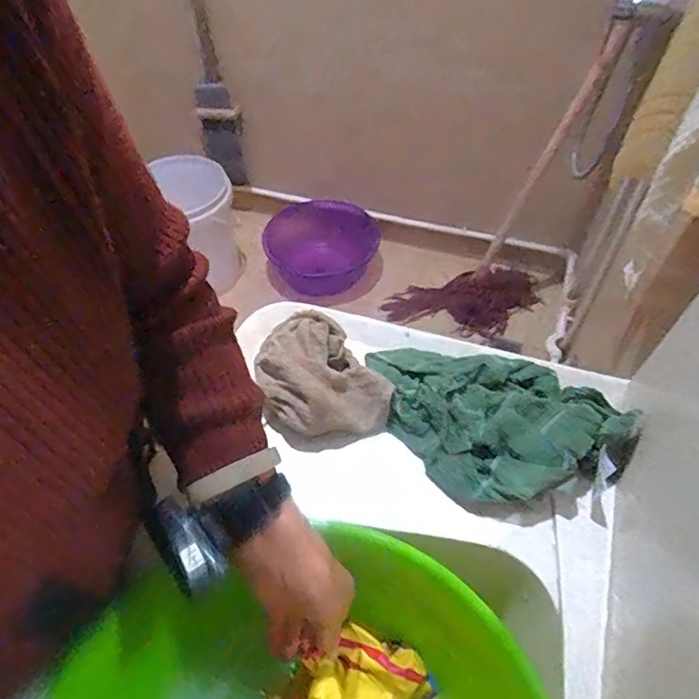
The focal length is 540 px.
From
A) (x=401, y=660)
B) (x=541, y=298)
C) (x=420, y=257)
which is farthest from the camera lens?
(x=420, y=257)

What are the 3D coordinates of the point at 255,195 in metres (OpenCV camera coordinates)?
(-0.348, -0.563, 2.022)

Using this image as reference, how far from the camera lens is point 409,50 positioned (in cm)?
170.5

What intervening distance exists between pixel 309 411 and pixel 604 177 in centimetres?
108.9

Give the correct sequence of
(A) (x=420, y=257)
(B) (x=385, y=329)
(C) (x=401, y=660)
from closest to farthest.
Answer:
(C) (x=401, y=660)
(B) (x=385, y=329)
(A) (x=420, y=257)

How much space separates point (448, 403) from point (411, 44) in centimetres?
151.5

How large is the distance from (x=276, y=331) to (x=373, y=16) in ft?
4.890

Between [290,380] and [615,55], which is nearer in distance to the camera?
[290,380]

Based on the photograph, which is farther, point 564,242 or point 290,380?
point 564,242

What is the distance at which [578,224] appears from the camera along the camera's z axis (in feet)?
4.889

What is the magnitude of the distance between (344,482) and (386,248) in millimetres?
1189

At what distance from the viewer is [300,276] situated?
76.98 inches

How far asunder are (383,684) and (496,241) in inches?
61.25

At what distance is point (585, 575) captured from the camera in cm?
43.9

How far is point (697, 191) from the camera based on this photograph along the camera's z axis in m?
0.508

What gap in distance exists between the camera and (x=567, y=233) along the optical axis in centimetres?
155.3

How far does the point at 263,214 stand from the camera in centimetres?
204.2

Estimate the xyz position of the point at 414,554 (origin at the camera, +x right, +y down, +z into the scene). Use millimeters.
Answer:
(53, 170, 442)

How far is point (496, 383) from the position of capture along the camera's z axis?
0.540 meters

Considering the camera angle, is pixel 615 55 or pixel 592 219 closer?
pixel 615 55

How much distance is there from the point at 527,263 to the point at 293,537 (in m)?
1.578

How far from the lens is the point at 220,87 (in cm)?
170.5

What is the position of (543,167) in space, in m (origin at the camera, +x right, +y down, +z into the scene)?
(0.521, -0.487, 1.535)
